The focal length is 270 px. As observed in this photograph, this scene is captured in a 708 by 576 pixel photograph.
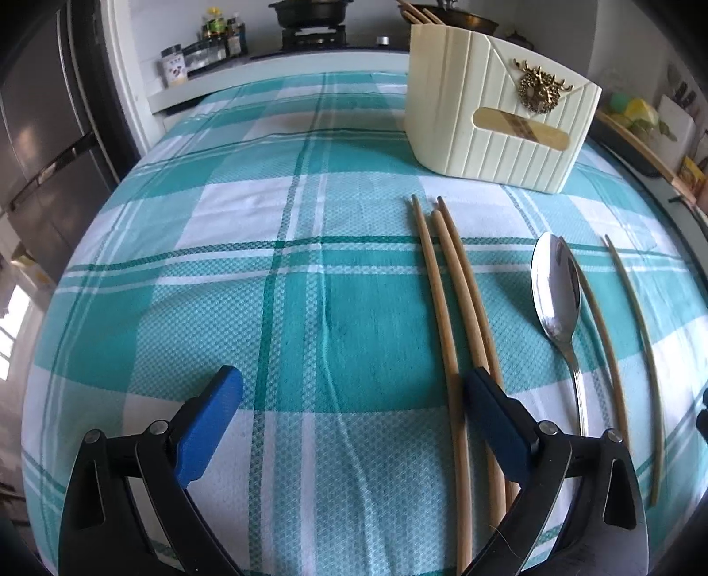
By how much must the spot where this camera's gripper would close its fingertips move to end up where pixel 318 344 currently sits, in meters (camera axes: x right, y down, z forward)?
(-0.015, -0.012, -0.009)

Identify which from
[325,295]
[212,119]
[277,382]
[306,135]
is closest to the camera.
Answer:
[277,382]

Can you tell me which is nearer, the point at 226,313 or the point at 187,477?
the point at 187,477

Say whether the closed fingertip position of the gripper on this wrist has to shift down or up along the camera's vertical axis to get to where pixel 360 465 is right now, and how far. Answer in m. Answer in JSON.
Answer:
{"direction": "down", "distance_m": 0.032}

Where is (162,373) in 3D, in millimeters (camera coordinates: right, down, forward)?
(-96, 40, 110)

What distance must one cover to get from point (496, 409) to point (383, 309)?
2.79 inches

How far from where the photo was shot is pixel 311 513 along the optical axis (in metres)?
0.079

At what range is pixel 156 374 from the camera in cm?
10.9

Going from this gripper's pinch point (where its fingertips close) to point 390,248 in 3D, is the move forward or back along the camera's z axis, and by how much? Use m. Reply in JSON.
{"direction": "forward", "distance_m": 0.023}

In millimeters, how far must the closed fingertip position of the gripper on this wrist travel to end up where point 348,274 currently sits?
46

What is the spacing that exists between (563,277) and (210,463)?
0.653 feet

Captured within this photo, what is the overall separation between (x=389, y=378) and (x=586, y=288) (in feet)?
0.483

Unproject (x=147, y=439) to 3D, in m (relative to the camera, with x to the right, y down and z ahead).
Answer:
(-0.062, 0.044, 0.056)

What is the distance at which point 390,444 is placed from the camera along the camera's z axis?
0.096 metres

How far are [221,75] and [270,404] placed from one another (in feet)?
2.136

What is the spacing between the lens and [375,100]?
0.324m

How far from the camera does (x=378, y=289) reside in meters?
0.138

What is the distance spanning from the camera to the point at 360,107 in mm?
302

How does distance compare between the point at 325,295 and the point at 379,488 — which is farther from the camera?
the point at 325,295

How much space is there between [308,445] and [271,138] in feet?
0.917

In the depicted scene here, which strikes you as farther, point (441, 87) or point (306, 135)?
point (306, 135)

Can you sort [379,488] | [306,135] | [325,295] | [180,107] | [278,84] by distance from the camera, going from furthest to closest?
1. [180,107]
2. [278,84]
3. [306,135]
4. [325,295]
5. [379,488]

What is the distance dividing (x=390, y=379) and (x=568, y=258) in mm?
123

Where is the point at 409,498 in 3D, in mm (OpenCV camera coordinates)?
(22, 79, 83)

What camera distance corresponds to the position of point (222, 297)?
0.441 ft

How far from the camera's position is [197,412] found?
75 mm

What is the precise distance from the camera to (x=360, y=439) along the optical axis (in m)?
0.098
